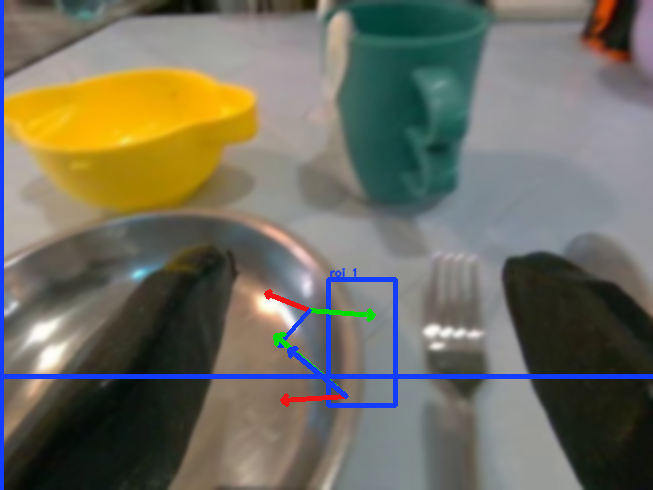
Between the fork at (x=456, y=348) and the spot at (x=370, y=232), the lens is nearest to the fork at (x=456, y=348).
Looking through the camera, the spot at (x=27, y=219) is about 23.5 cm away.
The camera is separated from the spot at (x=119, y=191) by 20.6 cm.
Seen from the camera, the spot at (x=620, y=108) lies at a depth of 33.7 cm.
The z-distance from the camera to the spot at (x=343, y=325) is 14.4 cm.
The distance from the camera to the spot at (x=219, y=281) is 8.7 cm.
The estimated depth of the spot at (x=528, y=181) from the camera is 25.8 cm.
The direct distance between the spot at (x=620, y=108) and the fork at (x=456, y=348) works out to 29.6 cm.
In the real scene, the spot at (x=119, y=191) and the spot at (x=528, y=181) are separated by 23.6 cm, point to point.
